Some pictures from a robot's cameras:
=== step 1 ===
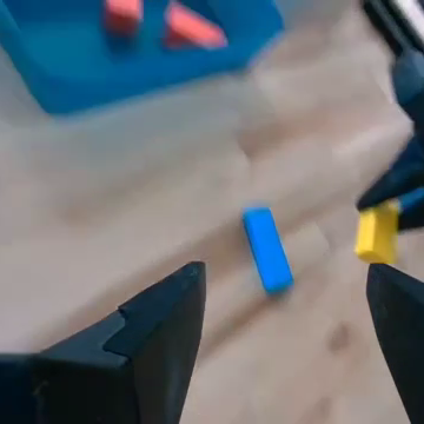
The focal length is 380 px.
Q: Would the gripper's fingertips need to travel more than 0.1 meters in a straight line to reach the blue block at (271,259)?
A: Yep.
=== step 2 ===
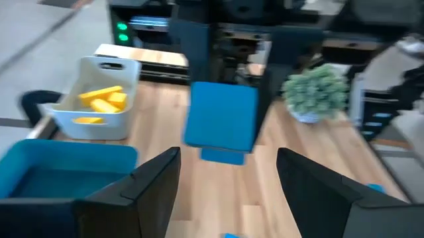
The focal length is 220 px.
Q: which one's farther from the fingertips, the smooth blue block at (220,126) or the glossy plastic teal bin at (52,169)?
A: glossy plastic teal bin
